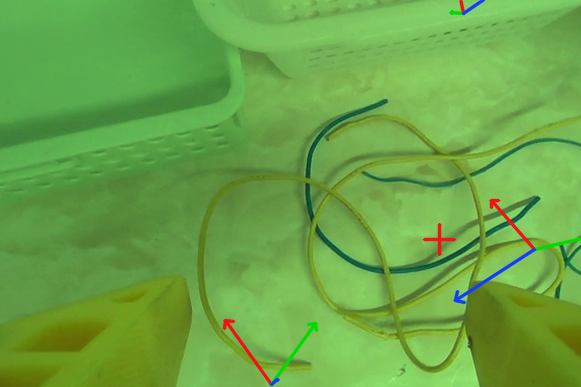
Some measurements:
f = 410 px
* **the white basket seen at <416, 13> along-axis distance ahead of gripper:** 0.122 m
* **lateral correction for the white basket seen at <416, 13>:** right by 0.039 m
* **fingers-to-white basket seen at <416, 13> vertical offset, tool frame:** up by 0.046 m
